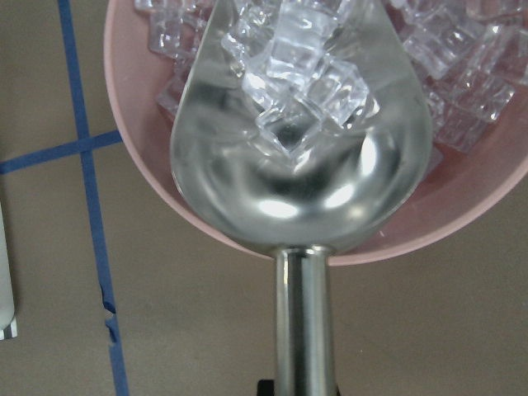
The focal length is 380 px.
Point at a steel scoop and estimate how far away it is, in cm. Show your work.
Location: (297, 173)
Edges: (184, 198), (406, 198)
Span in the image = 406 - 184 = 222 px
Real span ≈ 8.2 cm
Distance from the camera = focal length * real span / span in the image = 380 * 8.2 / 222 = 14.0 cm
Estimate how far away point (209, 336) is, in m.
0.261
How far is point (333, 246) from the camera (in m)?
0.136
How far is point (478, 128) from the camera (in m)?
0.181
